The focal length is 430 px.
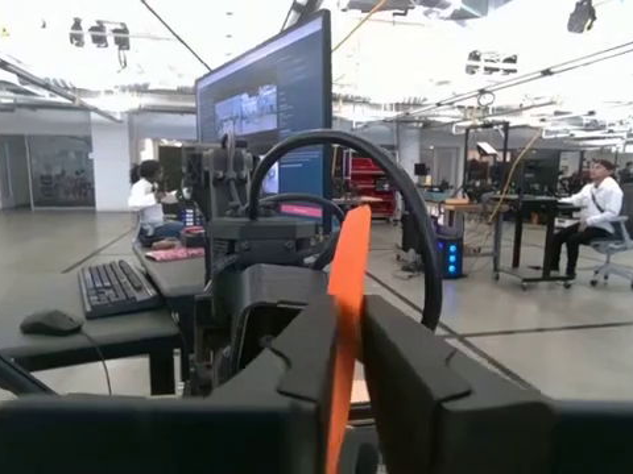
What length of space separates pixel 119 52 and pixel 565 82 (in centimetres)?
555.9

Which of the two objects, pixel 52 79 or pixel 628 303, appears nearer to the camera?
pixel 628 303

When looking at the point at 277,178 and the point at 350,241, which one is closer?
the point at 350,241

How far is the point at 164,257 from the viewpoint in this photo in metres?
1.11

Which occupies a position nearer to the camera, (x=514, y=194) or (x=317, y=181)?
(x=317, y=181)

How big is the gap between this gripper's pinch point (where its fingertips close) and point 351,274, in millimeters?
10

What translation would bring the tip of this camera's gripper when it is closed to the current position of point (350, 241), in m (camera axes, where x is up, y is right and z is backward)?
(0.018, 0.001, -0.015)

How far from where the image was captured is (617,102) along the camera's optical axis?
557.5 centimetres

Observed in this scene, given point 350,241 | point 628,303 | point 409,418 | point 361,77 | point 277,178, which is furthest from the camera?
point 361,77

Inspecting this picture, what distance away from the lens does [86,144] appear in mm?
5661

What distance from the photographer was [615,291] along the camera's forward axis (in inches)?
179.09

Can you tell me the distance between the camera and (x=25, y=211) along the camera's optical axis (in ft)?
18.40

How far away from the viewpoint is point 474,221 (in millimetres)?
5671

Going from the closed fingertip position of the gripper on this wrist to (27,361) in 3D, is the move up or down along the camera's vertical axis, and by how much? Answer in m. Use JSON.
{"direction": "down", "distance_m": 0.198}

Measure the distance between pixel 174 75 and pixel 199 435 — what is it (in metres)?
5.98

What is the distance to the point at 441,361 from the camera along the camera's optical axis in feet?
0.23

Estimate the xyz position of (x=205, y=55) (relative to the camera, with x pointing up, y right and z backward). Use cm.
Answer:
(218.7, -134.7, -515.3)

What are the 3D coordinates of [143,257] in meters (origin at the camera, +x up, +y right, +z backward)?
(-0.055, -0.466, -1.144)

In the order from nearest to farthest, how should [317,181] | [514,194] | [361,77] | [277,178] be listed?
[317,181] → [277,178] → [514,194] → [361,77]

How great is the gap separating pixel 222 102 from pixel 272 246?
996 millimetres

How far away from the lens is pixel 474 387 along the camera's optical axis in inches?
2.43

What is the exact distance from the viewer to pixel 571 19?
14.742 feet

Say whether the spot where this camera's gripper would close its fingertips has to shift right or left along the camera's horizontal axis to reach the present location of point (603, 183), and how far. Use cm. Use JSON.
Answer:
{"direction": "right", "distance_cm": 312.4}

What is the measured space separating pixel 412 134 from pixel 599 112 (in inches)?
94.74

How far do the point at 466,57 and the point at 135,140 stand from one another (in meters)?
4.42

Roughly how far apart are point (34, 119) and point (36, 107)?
162 millimetres

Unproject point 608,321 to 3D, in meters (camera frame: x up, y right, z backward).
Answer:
(-0.721, 2.472, -3.655)
